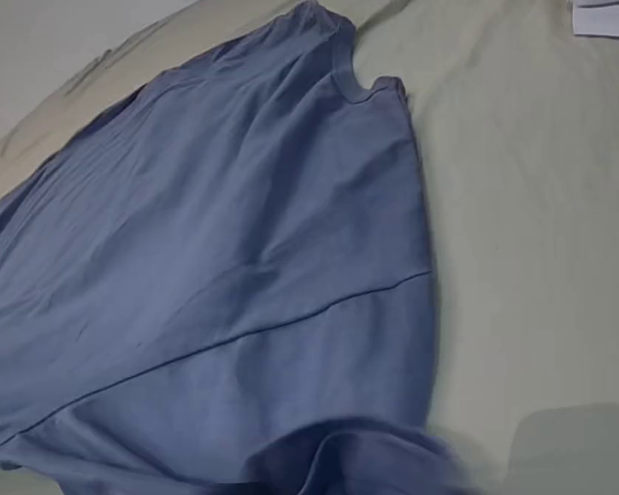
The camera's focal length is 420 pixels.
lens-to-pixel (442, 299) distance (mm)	167
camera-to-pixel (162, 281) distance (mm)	247
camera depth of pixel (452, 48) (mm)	308
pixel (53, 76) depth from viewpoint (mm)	1322
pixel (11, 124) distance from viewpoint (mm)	1430
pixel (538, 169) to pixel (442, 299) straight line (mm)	90
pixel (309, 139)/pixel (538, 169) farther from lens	pixel (309, 139)
